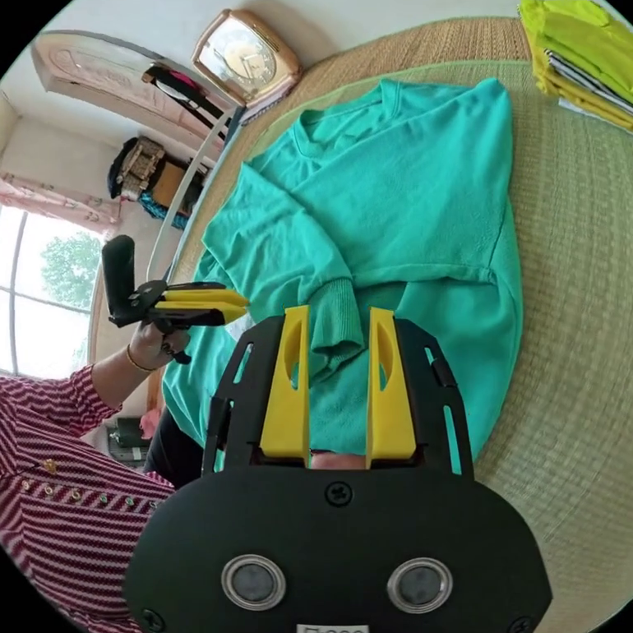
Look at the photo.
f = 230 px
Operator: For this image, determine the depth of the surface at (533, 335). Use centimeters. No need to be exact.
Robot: 11 centimeters
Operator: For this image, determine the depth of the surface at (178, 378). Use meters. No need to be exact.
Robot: 0.40 meters
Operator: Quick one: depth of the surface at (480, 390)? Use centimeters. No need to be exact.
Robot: 12 centimeters
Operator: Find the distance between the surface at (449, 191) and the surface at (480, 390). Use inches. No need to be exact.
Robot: 6 inches
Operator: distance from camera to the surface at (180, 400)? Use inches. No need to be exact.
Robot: 16 inches
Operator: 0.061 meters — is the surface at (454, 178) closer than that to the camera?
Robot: no
